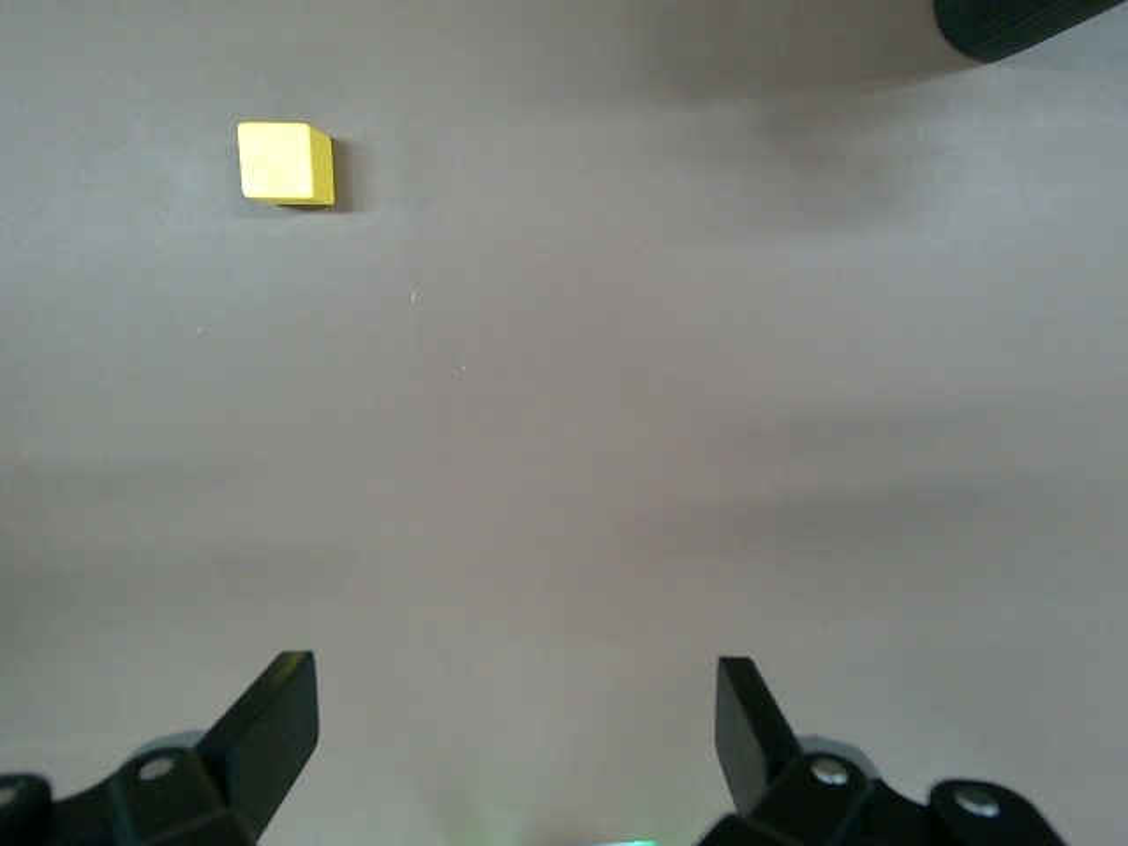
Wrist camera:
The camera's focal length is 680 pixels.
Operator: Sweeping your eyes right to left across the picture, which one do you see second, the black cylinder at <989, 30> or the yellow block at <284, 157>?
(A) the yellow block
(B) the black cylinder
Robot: A
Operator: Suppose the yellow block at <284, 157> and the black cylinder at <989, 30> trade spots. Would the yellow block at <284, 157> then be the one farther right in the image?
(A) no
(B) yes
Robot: B
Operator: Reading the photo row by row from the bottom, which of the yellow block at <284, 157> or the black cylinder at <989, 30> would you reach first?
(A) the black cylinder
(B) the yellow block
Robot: B
